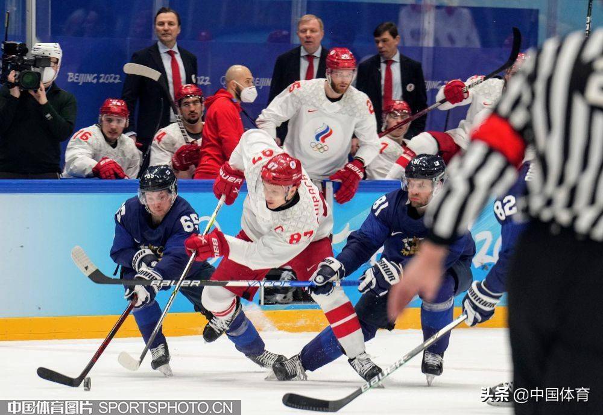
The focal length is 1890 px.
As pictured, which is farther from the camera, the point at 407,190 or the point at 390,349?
the point at 390,349

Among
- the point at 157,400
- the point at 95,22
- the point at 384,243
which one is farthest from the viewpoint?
the point at 95,22

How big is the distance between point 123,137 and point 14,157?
930 mm

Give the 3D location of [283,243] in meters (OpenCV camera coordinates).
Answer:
(-0.08, 0.15, 8.01)

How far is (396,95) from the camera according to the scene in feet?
39.3

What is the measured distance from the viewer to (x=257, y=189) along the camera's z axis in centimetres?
812

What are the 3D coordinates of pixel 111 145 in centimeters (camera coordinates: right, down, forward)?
(-108, -35, 1075)

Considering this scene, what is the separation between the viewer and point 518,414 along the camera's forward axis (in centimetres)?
334

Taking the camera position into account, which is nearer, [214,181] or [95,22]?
[214,181]

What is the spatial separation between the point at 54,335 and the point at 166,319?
2.16 feet

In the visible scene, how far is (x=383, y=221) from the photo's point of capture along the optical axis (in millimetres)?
8062

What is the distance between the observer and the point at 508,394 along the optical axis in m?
7.07

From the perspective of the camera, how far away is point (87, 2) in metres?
12.8

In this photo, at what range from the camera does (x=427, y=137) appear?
1076cm

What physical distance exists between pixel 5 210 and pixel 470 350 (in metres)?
2.51

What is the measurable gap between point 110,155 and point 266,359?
2434 millimetres

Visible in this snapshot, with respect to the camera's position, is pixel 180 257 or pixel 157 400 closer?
pixel 157 400

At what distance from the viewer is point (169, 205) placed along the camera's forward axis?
8.52 metres

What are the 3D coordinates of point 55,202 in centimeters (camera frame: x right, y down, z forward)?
(-128, -3, 984)

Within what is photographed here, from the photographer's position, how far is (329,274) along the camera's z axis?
764cm

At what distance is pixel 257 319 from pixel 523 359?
290 inches

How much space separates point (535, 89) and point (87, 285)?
7.02 meters

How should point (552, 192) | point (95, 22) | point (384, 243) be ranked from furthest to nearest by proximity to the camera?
point (95, 22), point (384, 243), point (552, 192)
